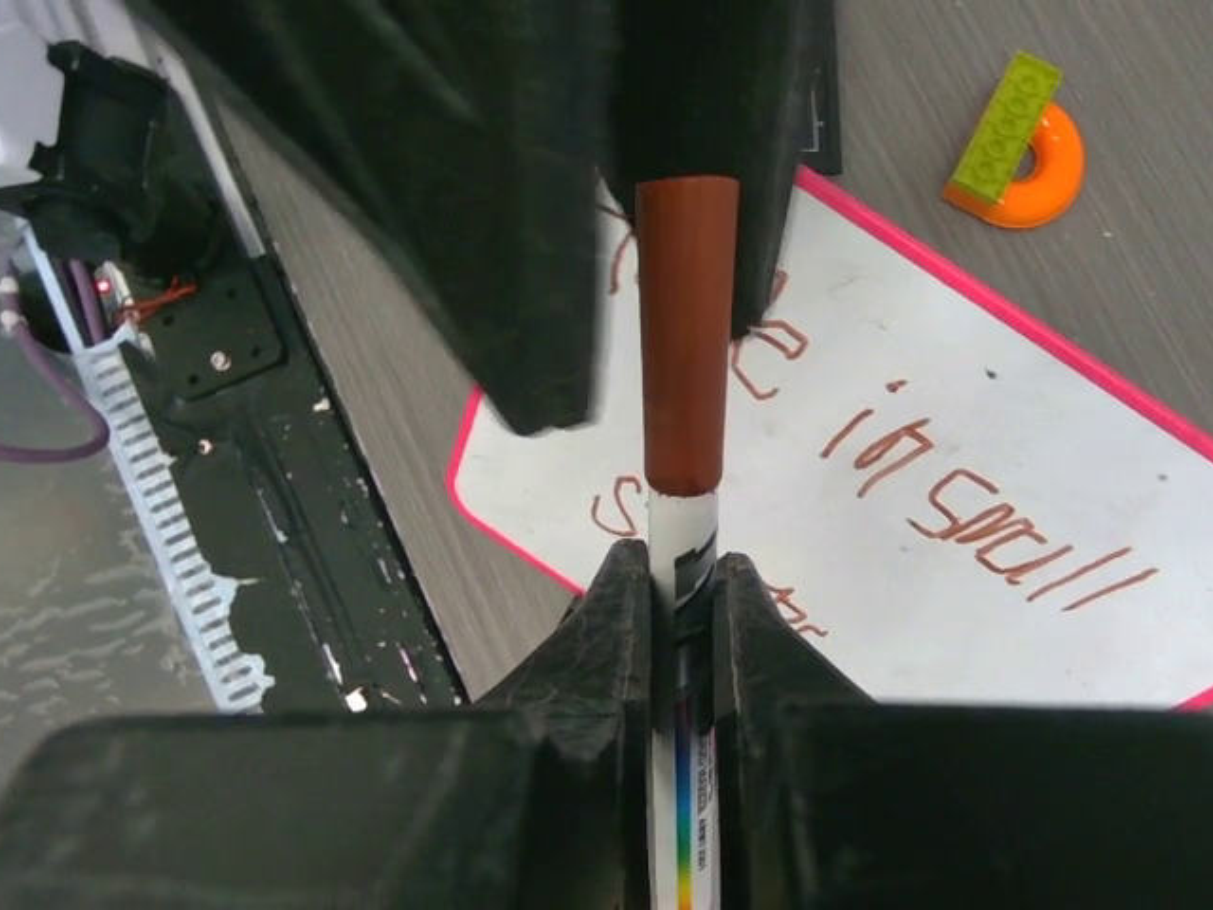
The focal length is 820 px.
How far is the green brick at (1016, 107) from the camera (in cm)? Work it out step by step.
True size ≈ 9.4 cm
Endpoints: (974, 192), (1040, 61)
Apparent size = sqrt((1040 - 974)^2 + (192 - 61)^2) = 147 px
Distance = focal length * true size / apparent size = 820 * 9.4 / 147 = 52.4 cm
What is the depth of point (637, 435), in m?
0.382
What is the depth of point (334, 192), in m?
0.091
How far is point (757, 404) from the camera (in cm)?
34.5
